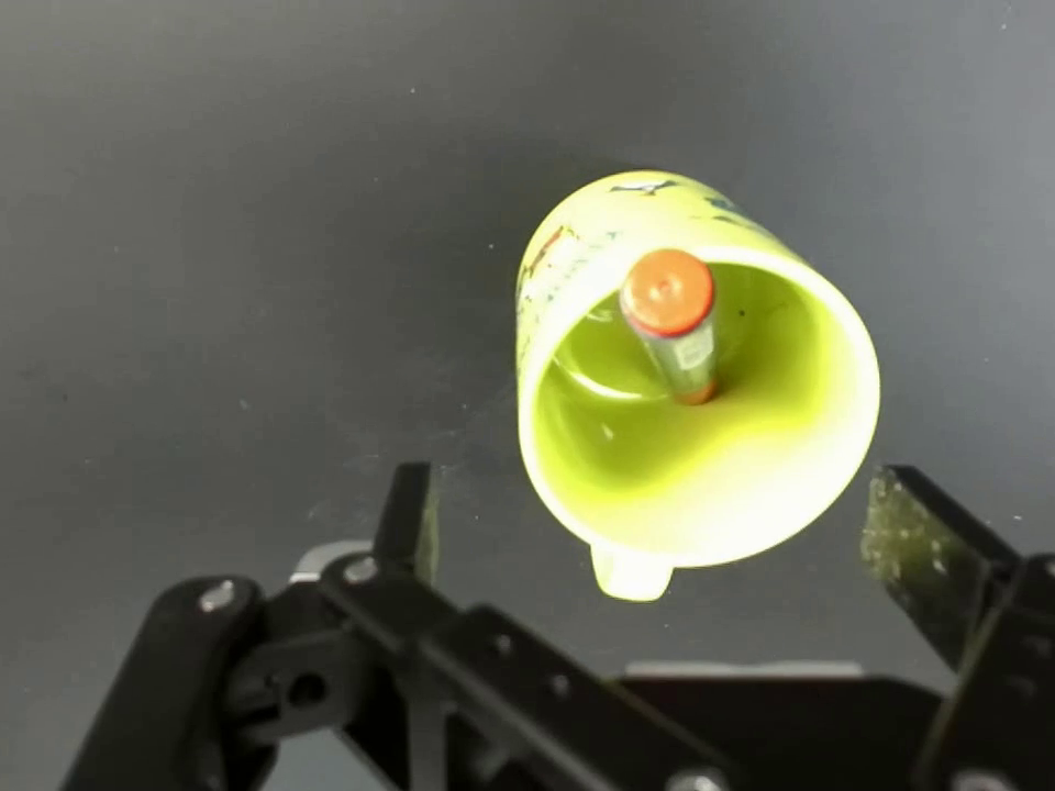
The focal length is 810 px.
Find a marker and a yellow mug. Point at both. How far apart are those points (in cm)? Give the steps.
Marker: at (669, 287), depth ≈ 15.9 cm
Yellow mug: at (684, 485), depth ≈ 24.5 cm
Gap in the image plane ≈ 5.3 cm
Depth gap = 24.5 − 15.9 = 8.6 cm
Distance = √(gap in the image plane² + depth gap²) = √(5.3² + 8.6²) = 10.1 cm
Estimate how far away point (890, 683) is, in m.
0.095
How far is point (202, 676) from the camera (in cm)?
9.2
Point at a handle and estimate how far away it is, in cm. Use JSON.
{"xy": [635, 578], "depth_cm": 24.5}
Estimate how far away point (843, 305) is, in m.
0.180
